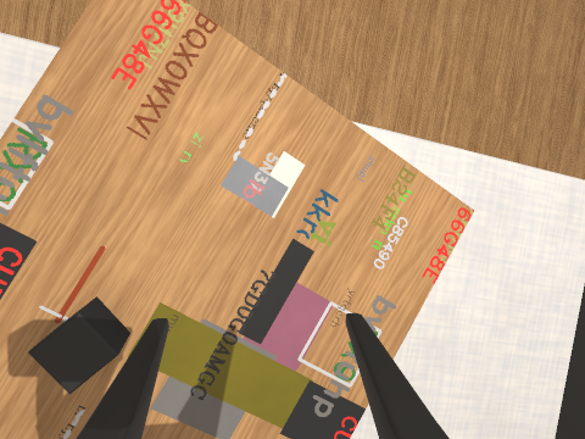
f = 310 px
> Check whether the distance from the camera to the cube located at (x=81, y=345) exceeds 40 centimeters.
Nope
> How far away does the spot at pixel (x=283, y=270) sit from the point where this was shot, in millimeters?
264 millimeters
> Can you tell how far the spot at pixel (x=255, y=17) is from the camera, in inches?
42.5 inches
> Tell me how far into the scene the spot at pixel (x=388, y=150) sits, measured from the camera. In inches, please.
11.3 inches
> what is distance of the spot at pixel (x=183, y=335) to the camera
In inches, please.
9.5 inches
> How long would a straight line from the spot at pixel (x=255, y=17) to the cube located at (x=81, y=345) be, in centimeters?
119.4 centimeters
